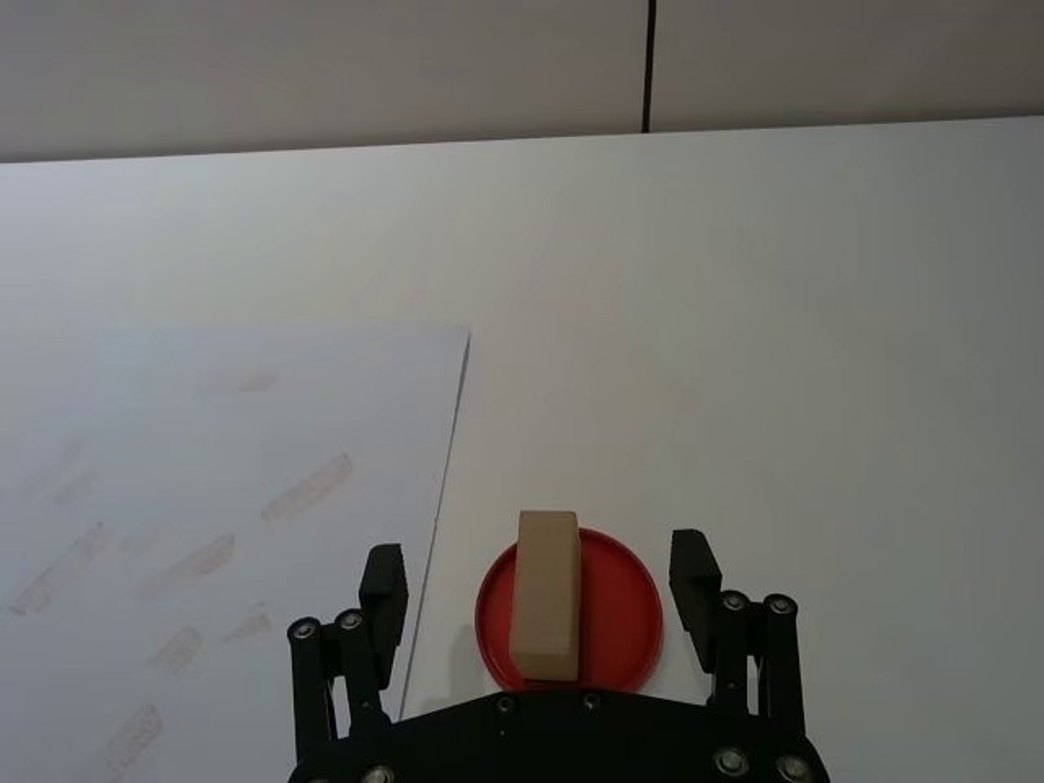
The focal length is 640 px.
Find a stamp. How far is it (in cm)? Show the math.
Location: (548, 594)
Endpoints: (513, 595), (580, 597)
Span in pixels = √((580 − 513)² + (597 − 595)²) = 67 px
Real span ≈ 2.0 cm
Distance from the camera = focal length × real span ÷ span in pixels = 640 × 2.0 ÷ 67 = 19.1 cm
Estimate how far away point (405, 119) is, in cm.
42.0
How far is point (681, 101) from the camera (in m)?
0.399
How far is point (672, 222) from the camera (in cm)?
36.0
